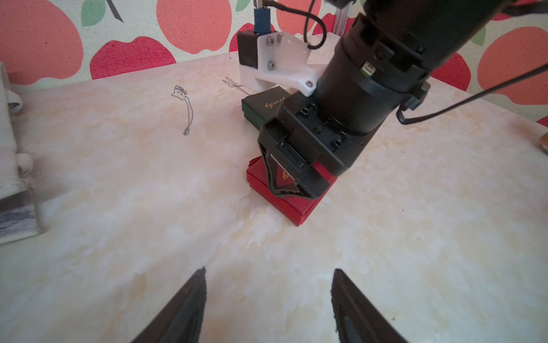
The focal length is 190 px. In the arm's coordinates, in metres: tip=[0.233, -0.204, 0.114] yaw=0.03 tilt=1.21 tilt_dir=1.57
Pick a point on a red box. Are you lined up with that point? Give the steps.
Red box: at (295, 207)
Going straight down, the gripper lands at: (263, 311)
Error right in the picture ≈ 0.031 m
Error up in the picture ≈ 0.078 m
Picture right, in the arm's axes = (cos(yaw), sin(yaw)) = (cos(0.03), sin(0.03)) = (1.000, 0.030)
Picture up, in the arm's axes = (-sin(yaw), cos(yaw)) = (-0.030, 1.000)
Move = error right × picture right + error up × picture up = 0.031 × (1.000, 0.030) + 0.078 × (-0.030, 1.000) = (0.029, 0.079) m
Target = tip + move = (0.233, -0.204) + (0.029, 0.079) = (0.262, -0.125) m
Distance to move = √(0.029² + 0.079²) = 0.084 m
Lined up (within 0.02 m)? 0.084 ≥ 0.02, so no
